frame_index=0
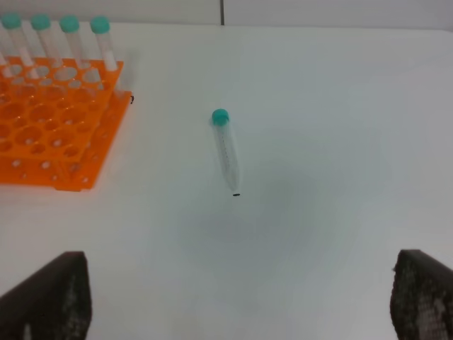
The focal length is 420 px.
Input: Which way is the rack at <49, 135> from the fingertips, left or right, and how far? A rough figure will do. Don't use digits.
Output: left by one hundred ninety-three millimetres
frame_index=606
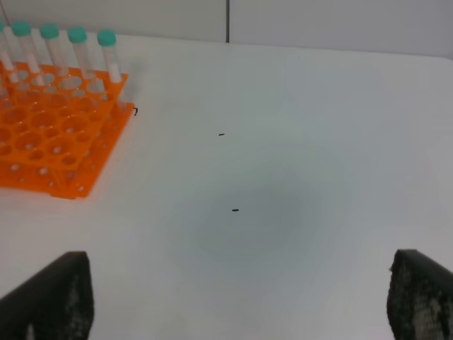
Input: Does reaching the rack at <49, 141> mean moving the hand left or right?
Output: left
